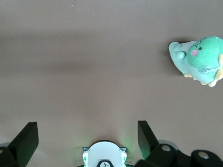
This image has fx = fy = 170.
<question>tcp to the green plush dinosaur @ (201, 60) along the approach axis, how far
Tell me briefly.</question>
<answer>The green plush dinosaur @ (201, 60): 263 millimetres.</answer>
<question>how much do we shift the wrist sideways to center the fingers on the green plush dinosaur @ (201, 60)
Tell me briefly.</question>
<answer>270 millimetres right.</answer>
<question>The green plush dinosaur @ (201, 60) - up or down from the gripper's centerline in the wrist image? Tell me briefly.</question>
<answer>Needs to go up.</answer>
